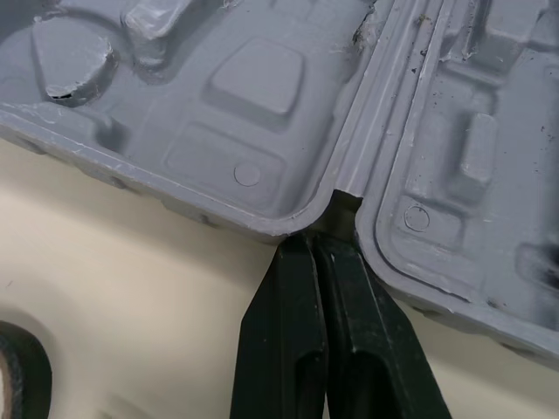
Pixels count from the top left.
Operator: In this picture, how far from the camera is the spot at pixel (x=387, y=239)? Use a full sentence.
Robot: Measured from the camera, the spot at pixel (x=387, y=239) is 3.1 inches away.
Operator: From the spot at pixel (x=224, y=117), how far is the spot at pixel (x=521, y=159)? Use a full sentence.
Robot: Measured in 3D, the distance from the spot at pixel (x=224, y=117) to the spot at pixel (x=521, y=159) is 3.7 inches.
Operator: What's the camera depth reading for the spot at pixel (x=198, y=313)? Use a full sentence.
Robot: Seen from the camera, the spot at pixel (x=198, y=313) lies at a depth of 3.7 inches.
Operator: the spot at pixel (x=224, y=117) further than 7 inches from cam
True or false?
Robot: false
